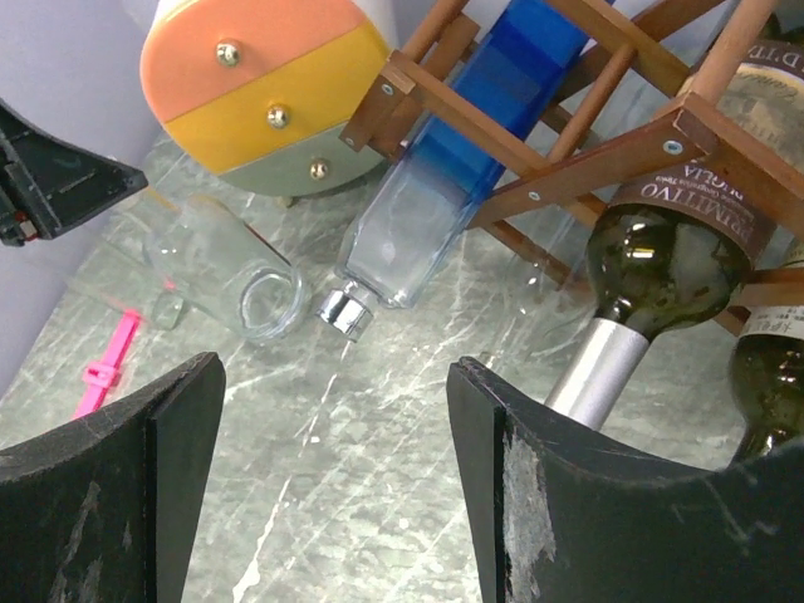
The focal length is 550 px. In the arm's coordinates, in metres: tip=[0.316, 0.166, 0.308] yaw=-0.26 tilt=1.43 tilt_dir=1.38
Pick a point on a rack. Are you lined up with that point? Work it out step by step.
Rack: pixel (689, 132)
Going straight down, the gripper lands at: (538, 523)
Offset right in the image: about 0.116 m
Offset up in the image: about 0.099 m
Image right, in the arm's axes = (cos(yaw), sin(yaw)) = (cos(-0.26), sin(-0.26)) = (0.966, -0.257)
Image up, in the arm's axes = (-sin(yaw), cos(yaw)) = (0.257, 0.966)
Move = offset right * image right + offset up * image up = 0.116 * (0.966, -0.257) + 0.099 * (0.257, 0.966) = (0.137, 0.066) m
New position = tip + move = (0.316, 0.166) + (0.137, 0.066) = (0.453, 0.232) m
Distance to move = sqrt(0.137^2 + 0.066^2) = 0.152 m
Lined up (within 0.02 m)? 0.152 >= 0.02, so no
